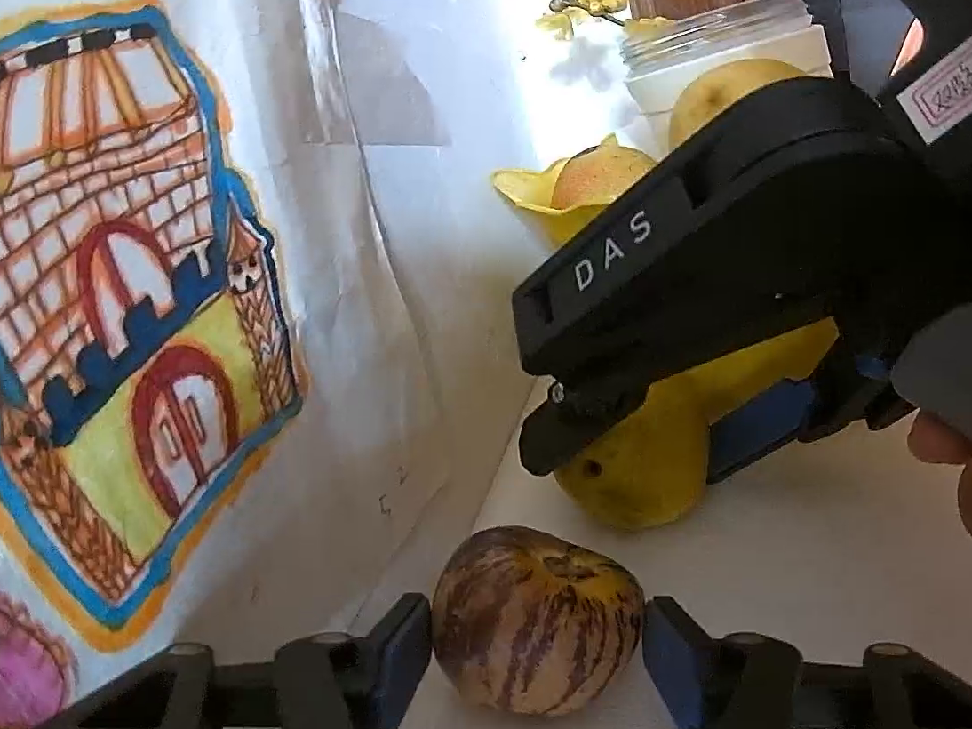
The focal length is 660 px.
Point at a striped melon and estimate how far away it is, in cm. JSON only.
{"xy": [536, 618], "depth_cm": 12.6}
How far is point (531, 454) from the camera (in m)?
0.187
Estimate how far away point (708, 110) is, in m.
0.156
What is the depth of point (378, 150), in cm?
18.8
